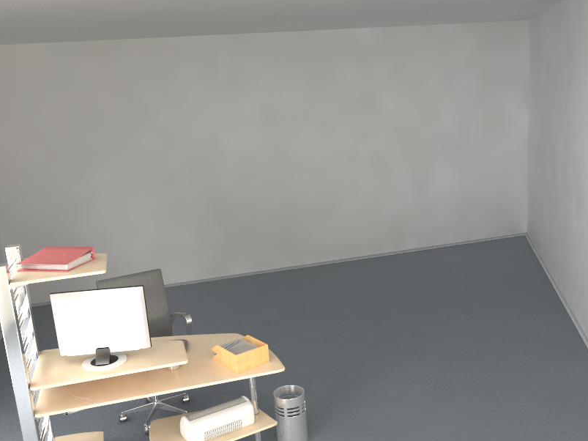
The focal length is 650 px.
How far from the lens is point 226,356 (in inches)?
153

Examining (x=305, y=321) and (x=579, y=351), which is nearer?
(x=579, y=351)

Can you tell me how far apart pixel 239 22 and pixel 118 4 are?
6.52 feet

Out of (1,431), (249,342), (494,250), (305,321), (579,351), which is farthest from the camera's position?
(494,250)

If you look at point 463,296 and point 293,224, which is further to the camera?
point 293,224

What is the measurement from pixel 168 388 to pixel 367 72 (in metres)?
5.74

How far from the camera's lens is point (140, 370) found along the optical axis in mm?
3592

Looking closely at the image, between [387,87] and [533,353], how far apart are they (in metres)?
4.26

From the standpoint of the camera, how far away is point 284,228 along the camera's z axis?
847cm

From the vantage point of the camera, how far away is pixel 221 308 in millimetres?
7213

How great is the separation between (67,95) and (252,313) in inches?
129

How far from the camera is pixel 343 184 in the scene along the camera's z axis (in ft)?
28.1

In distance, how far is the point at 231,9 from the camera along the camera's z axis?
5.46 m

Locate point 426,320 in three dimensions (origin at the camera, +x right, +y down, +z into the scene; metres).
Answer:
(1.32, 0.99, 6.38)

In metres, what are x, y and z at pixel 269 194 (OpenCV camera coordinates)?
(-0.32, -0.33, 8.33)

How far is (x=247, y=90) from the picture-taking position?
26.4 feet

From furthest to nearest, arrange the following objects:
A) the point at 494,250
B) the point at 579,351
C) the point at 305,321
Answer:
the point at 494,250 > the point at 305,321 > the point at 579,351

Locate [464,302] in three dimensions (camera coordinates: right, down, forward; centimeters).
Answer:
(181, 87, 681)

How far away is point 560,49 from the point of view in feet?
21.8

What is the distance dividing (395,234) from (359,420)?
458 cm

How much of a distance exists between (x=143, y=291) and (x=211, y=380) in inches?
25.4

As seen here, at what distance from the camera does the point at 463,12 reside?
23.0 feet

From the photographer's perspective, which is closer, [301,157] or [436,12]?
[436,12]
